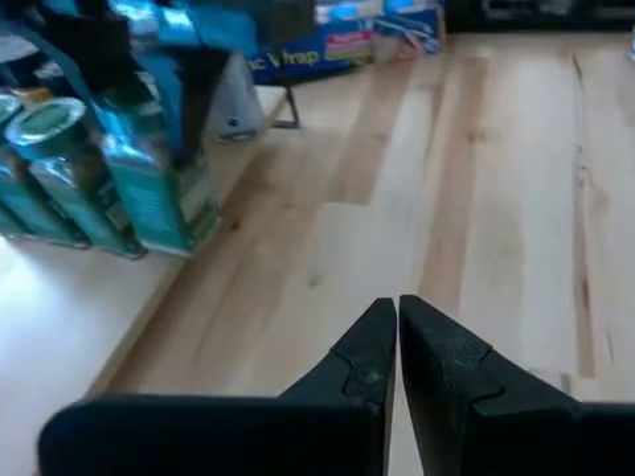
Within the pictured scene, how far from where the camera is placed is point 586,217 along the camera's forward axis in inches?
12.78

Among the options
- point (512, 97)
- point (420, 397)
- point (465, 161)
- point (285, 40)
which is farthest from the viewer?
point (512, 97)

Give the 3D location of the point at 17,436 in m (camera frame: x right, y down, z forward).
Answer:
(-0.167, 0.111, 0.251)

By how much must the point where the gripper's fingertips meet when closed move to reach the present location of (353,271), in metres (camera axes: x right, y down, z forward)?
(0.010, 0.006, 0.227)

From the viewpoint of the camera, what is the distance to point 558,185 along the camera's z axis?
0.352m

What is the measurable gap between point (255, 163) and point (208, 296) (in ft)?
0.531

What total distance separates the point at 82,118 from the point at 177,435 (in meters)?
0.269

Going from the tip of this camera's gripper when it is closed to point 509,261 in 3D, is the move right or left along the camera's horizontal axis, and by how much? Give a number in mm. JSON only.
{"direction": "right", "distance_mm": 127}

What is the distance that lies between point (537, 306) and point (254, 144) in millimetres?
274

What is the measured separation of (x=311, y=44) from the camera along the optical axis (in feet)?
1.724

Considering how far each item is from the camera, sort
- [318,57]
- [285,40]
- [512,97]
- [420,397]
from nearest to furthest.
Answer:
[420,397] < [285,40] < [512,97] < [318,57]

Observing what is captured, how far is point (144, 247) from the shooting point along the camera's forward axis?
324 millimetres

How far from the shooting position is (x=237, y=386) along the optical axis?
0.958 ft

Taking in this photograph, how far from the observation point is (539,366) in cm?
25.8

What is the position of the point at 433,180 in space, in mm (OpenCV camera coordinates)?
(106, -52, 384)

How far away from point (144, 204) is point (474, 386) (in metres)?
0.246

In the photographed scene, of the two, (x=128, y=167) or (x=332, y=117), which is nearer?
(x=128, y=167)

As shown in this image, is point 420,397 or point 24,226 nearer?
point 420,397

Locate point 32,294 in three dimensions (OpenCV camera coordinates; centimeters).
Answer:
(-20.4, 4.0, 32.2)

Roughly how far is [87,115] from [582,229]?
0.352m

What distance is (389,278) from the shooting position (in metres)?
0.325

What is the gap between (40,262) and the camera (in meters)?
0.342

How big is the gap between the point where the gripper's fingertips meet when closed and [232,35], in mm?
128

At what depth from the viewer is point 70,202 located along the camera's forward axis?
28.4 centimetres

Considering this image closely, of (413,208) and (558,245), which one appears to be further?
(413,208)

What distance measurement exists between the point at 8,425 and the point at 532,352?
0.317 m

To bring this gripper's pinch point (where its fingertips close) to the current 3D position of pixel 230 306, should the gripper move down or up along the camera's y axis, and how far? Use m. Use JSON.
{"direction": "down", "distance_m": 0.033}
